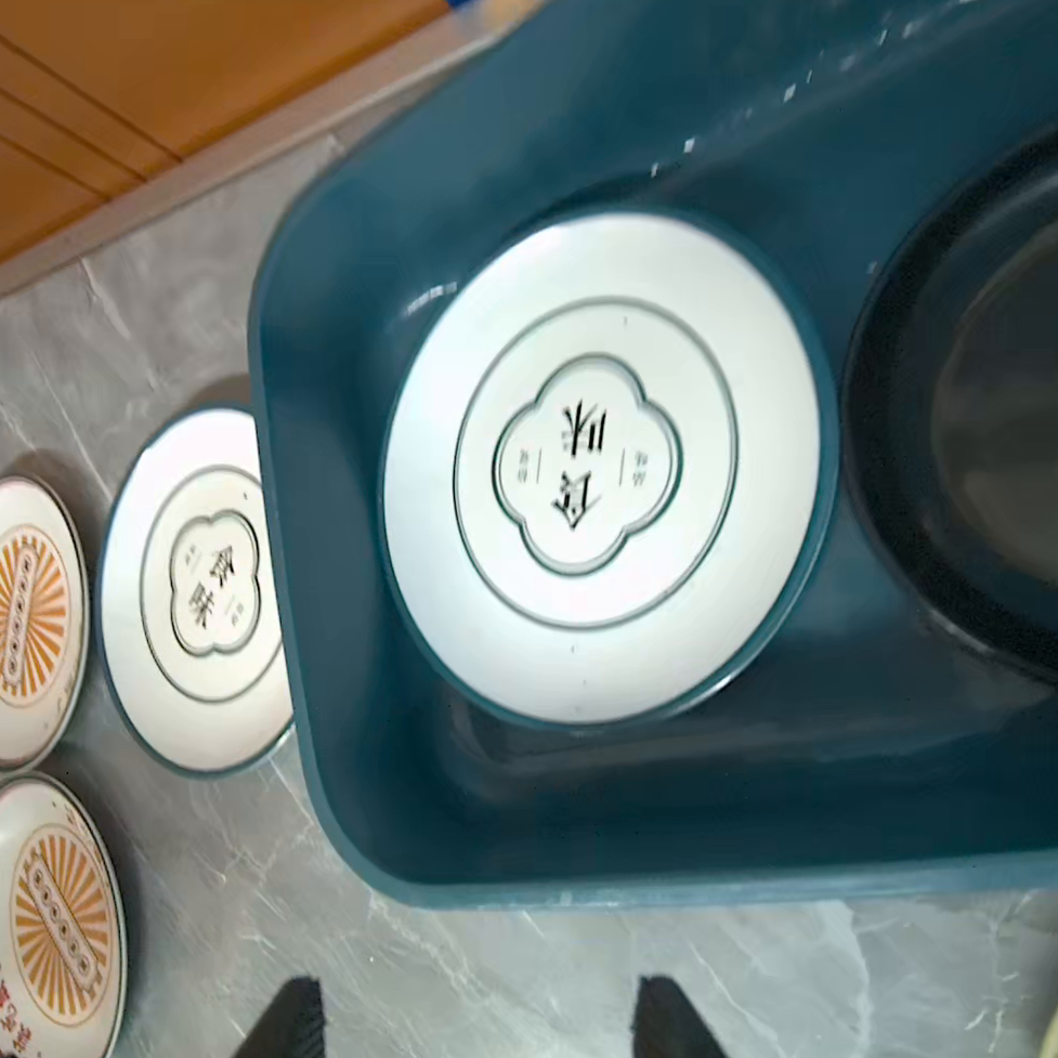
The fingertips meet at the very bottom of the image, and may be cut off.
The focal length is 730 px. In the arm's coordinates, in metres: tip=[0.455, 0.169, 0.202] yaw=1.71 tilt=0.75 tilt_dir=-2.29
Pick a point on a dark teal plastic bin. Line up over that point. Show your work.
Dark teal plastic bin: at (785, 102)
Spot straight below the gripper: (738, 796)
Gap right in the picture ~ 0.022 m
Gap up in the picture ~ 0.216 m
Picture right, in the arm's axes = (cos(yaw), sin(yaw)) = (cos(1.71), sin(1.71)) = (-0.139, 0.990)
Picture up, in the arm's axes = (-sin(yaw), cos(yaw)) = (-0.990, -0.139)
Move = gap right * picture right + gap up * picture up = 0.022 * (-0.139, 0.990) + 0.216 * (-0.990, -0.139) = (-0.217, -0.008) m
Target = tip + move = (0.455, 0.169) + (-0.217, -0.008) = (0.238, 0.161) m
Length of the move = sqrt((-0.217)**2 + (-0.008)**2) = 0.217 m
Already lined up (within 0.02 m)? 0.217 >= 0.02, so no
